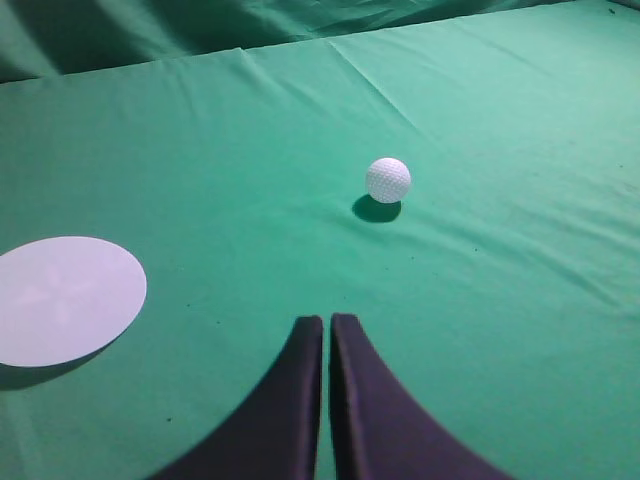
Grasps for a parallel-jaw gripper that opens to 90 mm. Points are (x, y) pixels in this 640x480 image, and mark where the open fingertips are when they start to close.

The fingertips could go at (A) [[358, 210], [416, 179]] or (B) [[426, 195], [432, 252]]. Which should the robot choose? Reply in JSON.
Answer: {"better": "A", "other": "misses"}

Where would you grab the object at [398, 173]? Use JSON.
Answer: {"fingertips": [[359, 174], [419, 213]]}

